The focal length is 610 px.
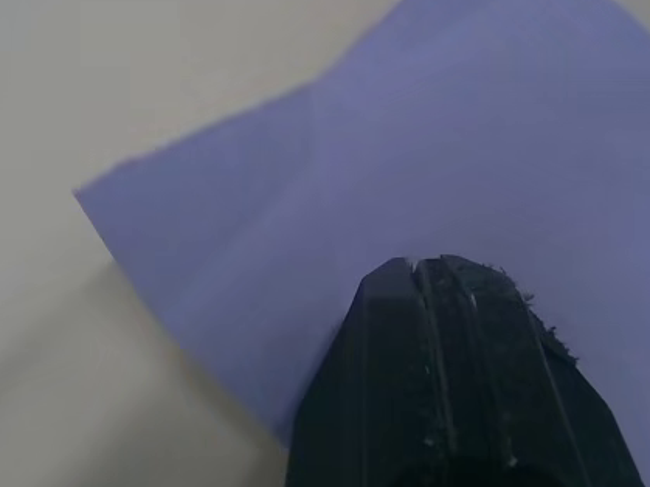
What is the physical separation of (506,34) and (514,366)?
0.091 metres

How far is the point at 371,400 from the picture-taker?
6.0 centimetres

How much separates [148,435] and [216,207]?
1.35 inches

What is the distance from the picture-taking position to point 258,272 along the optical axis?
0.091 metres

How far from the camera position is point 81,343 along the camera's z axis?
94 millimetres

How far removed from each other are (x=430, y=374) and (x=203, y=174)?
54 millimetres

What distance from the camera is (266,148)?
106 millimetres

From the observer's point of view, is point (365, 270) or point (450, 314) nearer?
point (450, 314)

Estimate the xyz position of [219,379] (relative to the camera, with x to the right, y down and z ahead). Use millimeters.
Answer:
(-14, 18, 84)

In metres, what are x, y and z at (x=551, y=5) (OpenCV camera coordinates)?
(0.052, -0.055, 0.134)

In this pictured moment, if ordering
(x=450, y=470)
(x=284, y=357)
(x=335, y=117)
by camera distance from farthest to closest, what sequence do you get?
(x=335, y=117), (x=284, y=357), (x=450, y=470)

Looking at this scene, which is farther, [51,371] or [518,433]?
[51,371]

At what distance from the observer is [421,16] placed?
0.430ft

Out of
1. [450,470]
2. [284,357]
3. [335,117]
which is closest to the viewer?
[450,470]

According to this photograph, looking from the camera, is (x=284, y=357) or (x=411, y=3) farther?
(x=411, y=3)

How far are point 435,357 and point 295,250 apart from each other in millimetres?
37

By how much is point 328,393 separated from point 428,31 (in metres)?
0.091

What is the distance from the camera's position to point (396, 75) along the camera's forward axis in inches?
4.80

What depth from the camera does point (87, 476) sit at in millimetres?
86

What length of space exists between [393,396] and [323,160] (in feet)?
0.184

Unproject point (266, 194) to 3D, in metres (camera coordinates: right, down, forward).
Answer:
(-0.009, -0.008, 0.100)

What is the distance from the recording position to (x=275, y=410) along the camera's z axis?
3.12 inches

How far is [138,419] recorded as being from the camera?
0.089 meters
